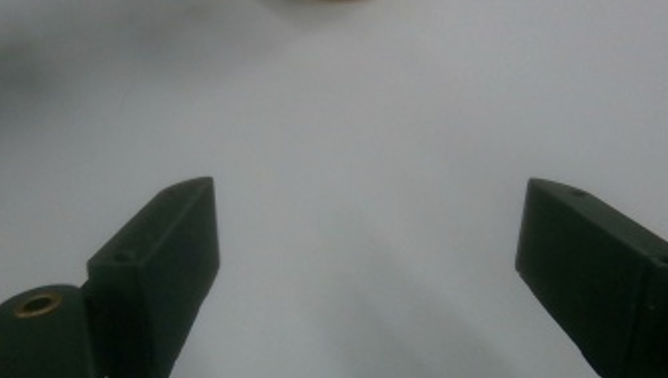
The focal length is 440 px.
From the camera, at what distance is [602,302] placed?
7.7cm

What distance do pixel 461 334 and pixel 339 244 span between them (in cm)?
6.2

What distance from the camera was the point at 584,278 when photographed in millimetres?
81

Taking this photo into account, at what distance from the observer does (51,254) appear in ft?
0.69

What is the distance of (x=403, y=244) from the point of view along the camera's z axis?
19.1 cm

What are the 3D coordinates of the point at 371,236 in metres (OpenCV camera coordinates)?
(0.016, 0.021, 0.196)

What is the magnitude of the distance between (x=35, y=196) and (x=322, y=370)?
0.18 meters

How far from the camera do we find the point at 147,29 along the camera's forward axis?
321 millimetres

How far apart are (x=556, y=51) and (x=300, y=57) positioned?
6.07 inches

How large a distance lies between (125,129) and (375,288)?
0.18 m

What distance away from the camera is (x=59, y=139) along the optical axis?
0.26 meters

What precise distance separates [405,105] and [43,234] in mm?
200

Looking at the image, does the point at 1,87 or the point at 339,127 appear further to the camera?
the point at 1,87

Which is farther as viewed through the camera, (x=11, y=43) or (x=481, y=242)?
(x=11, y=43)

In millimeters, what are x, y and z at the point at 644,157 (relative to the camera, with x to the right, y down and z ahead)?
(144, -15, 203)

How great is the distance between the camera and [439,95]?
0.800ft

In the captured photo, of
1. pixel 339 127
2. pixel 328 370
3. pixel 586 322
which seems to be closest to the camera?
pixel 586 322

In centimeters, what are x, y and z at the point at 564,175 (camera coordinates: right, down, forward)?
(10.6, -0.6, 20.2)

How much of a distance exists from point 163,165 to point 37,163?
8.0cm

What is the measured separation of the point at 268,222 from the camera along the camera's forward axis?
0.676 feet

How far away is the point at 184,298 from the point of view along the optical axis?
0.08 metres

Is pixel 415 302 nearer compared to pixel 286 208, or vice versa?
pixel 415 302

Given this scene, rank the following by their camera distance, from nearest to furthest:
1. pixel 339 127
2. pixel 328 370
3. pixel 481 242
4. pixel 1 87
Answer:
pixel 328 370, pixel 481 242, pixel 339 127, pixel 1 87
